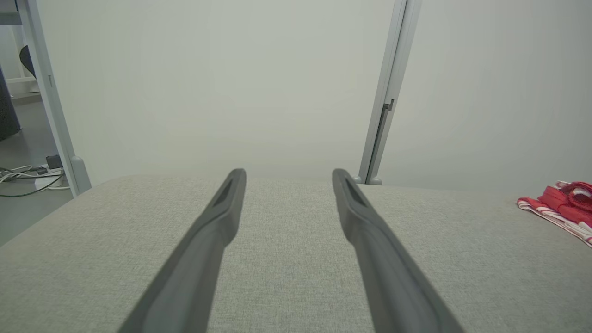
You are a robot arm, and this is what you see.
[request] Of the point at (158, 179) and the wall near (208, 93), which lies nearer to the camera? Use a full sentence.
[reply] Between the point at (158, 179) and the wall near (208, 93), the one more in the foreground is the point at (158, 179).
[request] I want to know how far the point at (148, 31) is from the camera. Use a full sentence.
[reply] From where the picture was taken, the point at (148, 31) is about 0.614 m away.
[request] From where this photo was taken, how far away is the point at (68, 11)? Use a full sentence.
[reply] The point at (68, 11) lies at roughly 0.595 m from the camera.
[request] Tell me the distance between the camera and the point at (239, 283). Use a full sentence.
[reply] Along the camera's viewing axis, the point at (239, 283) is 0.235 m out.
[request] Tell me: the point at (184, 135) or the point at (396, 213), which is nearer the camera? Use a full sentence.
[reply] Comparing the point at (184, 135) and the point at (396, 213), the smaller distance from the camera belongs to the point at (396, 213).
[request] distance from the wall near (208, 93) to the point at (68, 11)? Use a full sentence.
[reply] In the real scene, the wall near (208, 93) and the point at (68, 11) are separated by 0.439 m, point to point.
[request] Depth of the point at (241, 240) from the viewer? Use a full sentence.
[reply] The point at (241, 240) appears at a camera distance of 0.290 m.
